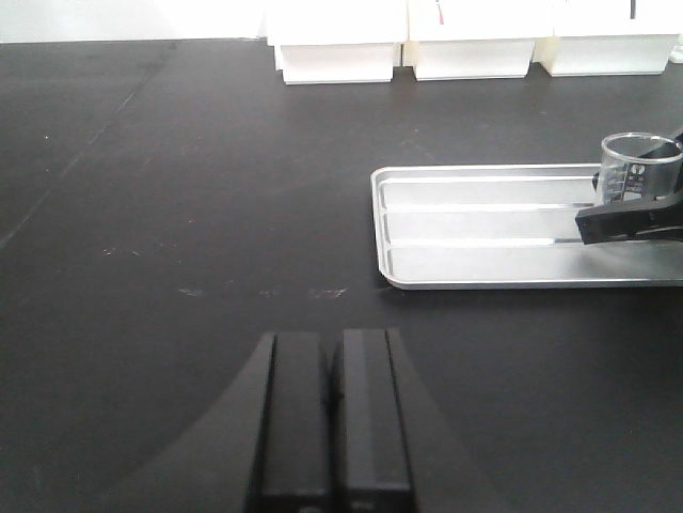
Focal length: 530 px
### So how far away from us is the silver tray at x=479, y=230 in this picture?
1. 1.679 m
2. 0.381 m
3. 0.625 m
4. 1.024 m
2

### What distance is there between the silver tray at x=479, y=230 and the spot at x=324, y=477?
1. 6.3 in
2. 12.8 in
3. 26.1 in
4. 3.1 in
2

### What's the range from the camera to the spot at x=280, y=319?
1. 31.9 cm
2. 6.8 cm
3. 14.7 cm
1

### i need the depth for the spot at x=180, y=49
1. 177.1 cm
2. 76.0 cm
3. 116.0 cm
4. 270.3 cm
2

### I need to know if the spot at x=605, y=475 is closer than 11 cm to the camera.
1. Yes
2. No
2

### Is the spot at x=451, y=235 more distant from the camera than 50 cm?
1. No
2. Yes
1

